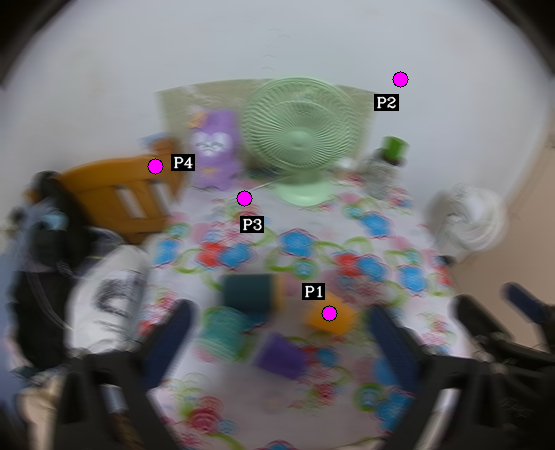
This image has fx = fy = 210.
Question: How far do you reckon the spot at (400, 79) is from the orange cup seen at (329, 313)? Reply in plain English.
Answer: Straight-line distance, the spot at (400, 79) to the orange cup seen at (329, 313): 630mm.

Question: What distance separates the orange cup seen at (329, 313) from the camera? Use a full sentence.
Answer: The z-distance from the camera to the orange cup seen at (329, 313) is 322mm.

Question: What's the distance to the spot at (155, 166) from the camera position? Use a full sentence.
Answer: Along the camera's viewing axis, the spot at (155, 166) is 543mm out.

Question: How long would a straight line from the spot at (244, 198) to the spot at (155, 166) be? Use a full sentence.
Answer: The actual distance between the spot at (244, 198) and the spot at (155, 166) is close to 304mm.

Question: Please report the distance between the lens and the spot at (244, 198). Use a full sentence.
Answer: The distance between the lens and the spot at (244, 198) is 560mm.

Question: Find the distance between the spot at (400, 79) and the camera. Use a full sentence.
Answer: The spot at (400, 79) has a depth from the camera of 395mm.

